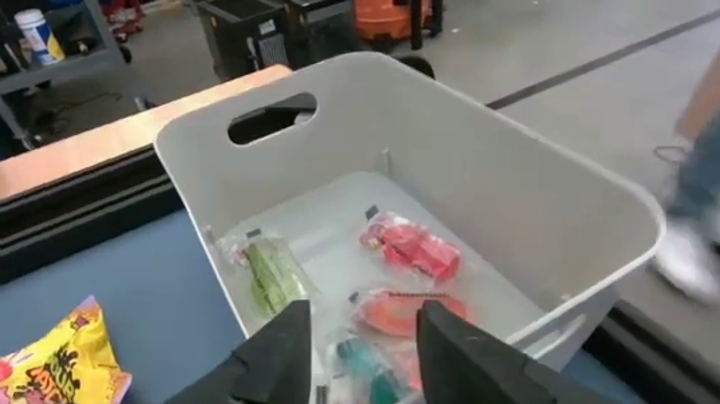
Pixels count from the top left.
Operator: Of two statements, 'the white bin at (554,226) is left of the centre' and 'the white bin at (554,226) is right of the centre', which is false, the second or the first? Answer in JSON.
Robot: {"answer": "the first"}
Operator: Hit the white bin at (554,226) sideways toward the farthest side edge of the frame. Which way is that, left or right? Answer in JSON.
Robot: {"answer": "left"}
